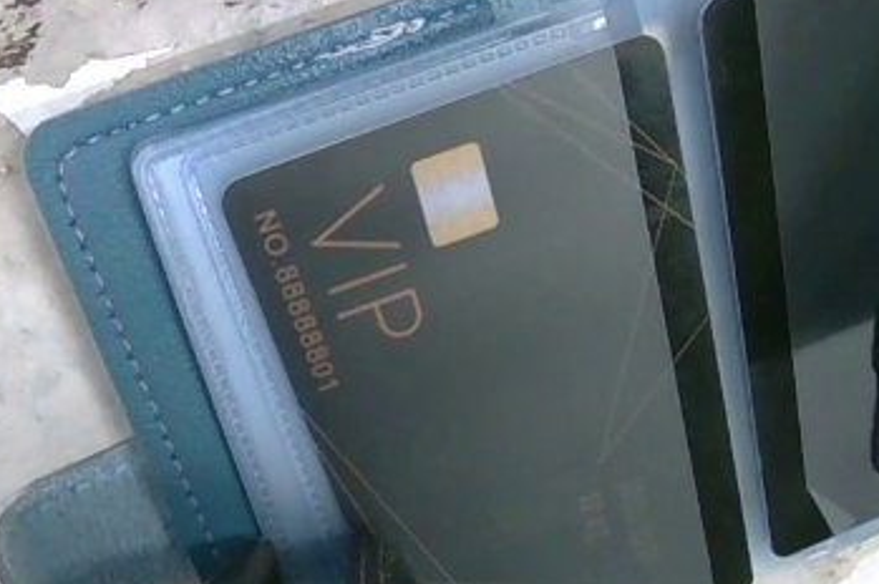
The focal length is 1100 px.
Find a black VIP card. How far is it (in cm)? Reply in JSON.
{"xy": [469, 242], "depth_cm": 14.0}
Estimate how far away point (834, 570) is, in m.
0.189
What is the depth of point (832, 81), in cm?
14.6
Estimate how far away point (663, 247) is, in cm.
14.8
